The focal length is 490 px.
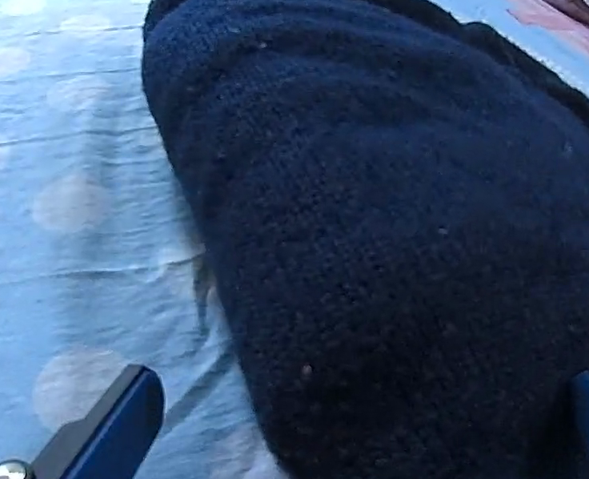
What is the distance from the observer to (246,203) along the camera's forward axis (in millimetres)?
129

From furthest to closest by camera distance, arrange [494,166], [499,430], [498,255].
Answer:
[494,166], [498,255], [499,430]

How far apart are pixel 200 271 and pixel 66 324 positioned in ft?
0.16

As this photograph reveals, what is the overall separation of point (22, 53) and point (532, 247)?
0.26 meters

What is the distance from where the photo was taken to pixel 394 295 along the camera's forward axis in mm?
109

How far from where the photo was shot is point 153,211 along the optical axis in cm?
17.4

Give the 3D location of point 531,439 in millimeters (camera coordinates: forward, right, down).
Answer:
(98, 54, 47)

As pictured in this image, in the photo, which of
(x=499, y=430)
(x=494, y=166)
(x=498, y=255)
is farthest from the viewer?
(x=494, y=166)

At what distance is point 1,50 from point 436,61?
22.9cm

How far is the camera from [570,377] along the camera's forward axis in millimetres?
105

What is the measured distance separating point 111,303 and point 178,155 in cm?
5.2

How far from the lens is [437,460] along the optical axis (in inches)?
3.75

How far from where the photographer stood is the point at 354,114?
0.461ft

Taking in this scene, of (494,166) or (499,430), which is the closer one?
(499,430)

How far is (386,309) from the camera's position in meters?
0.11

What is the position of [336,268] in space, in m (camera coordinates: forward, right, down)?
(0.113, 0.010, 0.007)

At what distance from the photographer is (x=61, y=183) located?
171 millimetres

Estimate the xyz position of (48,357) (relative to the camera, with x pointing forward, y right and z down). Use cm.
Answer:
(12.7, -7.2, 3.4)

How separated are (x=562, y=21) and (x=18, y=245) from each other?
0.83m

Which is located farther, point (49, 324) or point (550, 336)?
point (49, 324)

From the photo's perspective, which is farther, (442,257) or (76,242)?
(76,242)

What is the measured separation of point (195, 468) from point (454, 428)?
0.07m

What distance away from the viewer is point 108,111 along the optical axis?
0.679 feet
